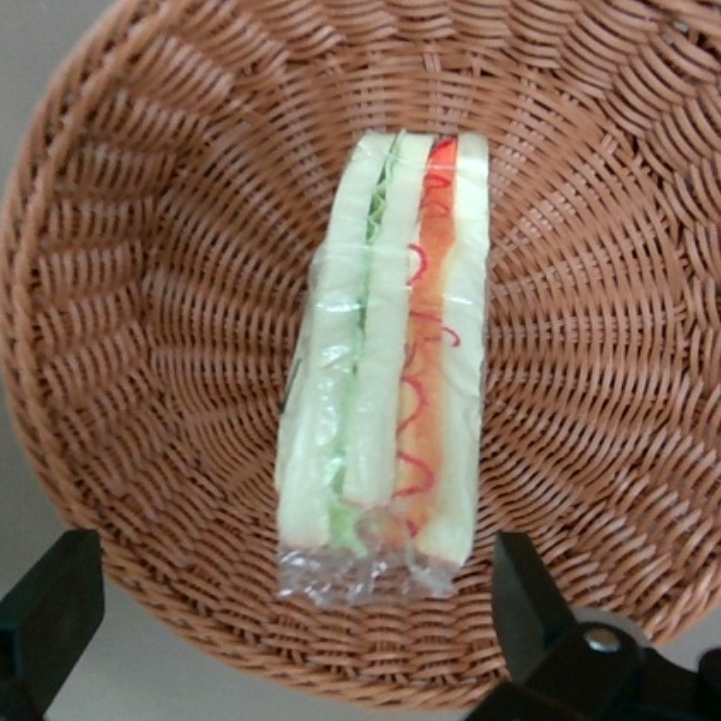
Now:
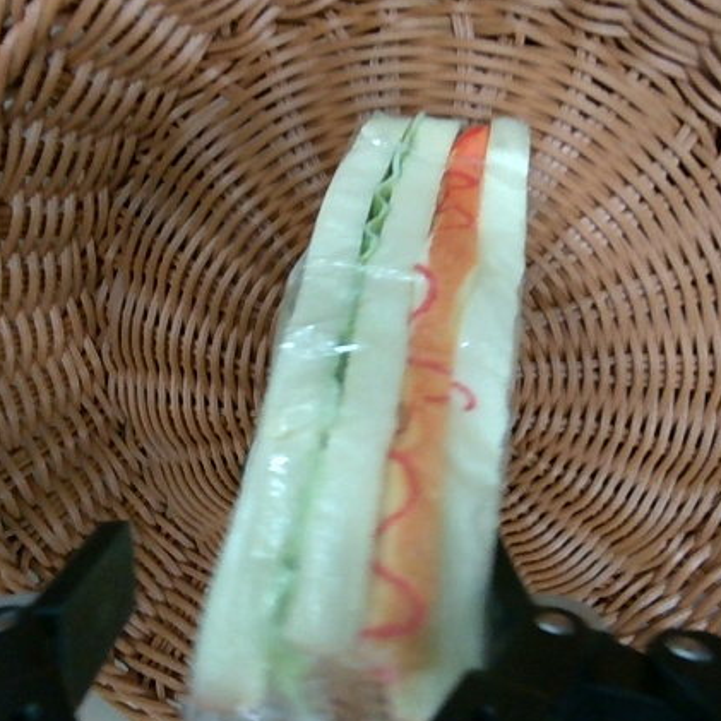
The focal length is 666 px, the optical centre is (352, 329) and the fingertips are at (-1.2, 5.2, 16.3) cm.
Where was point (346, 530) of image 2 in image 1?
[379, 424]
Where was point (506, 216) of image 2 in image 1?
[474, 207]
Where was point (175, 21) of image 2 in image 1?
[210, 64]
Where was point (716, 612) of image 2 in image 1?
[654, 525]
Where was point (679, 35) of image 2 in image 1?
[595, 66]
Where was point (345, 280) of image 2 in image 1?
[358, 257]
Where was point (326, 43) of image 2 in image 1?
[326, 78]
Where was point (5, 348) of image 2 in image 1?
[74, 326]
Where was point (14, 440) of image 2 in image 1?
[80, 402]
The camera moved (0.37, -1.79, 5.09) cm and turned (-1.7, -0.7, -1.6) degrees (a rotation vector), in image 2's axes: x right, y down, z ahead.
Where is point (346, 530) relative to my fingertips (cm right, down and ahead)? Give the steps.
Match in image 1: (379, 424)
Lens distortion: small
Without the rotation = (379, 424) rotated by (1.7, 0.7, 1.6) degrees = (385, 405)
Parallax in y = 405 - 530 = -125 px
Pixels from centre = 405 - 329 = 76 px
Depth = (focal length * move down - pixels from centre * move ahead) / parallax = (666 * (-1.79) - 76 * 5.09) / (-125) = (-1192.14 - 386.84) / (-125) = -1578.98 / (-125) = 12.6 cm
Right of the camera = (x - centre x) * depth / focal length = (346 - 352) * 12.6 / 666 = -0.1 cm
Down from the camera = (y - centre y) * depth / focal length = (530 - 329) * 12.6 / 666 = 3.8 cm
From the fingertips = (right, down, depth) - fingertips = (-0.1, 3.8, 12.6) - (-1.2, 5.2, 16.3) = (1.1, -1.4, -3.7) cm
If I closed now, would that point be between the fingertips? no
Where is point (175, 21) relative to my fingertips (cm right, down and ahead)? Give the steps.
Match in image 1: (210, 64)
Lens distortion: small
Without the rotation = (210, 64) rotated by (1.7, 0.7, 1.6) degrees = (225, 38)
Parallax in x = 225 - 175 = 50 px
Pixels from centre = 225 - 352 = -127 px
Depth = (focal length * move right - pixels from centre * move ahead) / parallax = (666 * 0.37 - (-127) * 5.09) / 50 = (246.42 - (-646.43)) / 50 = 892.85 / 50 = 17.9 cm
Right of the camera = (x - centre x) * depth / focal length = (175 - 352) * 17.9 / 666 = -4.8 cm
Down from the camera = (y - centre y) * depth / focal length = (21 - 329) * 17.9 / 666 = -8.3 cm
From the fingertips = (right, down, depth) - fingertips = (-4.8, -8.3, 17.9) - (-1.2, 5.2, 16.3) = (-3.6, -13.5, 1.6) cm
If I closed now, would that point be between the fingertips? no
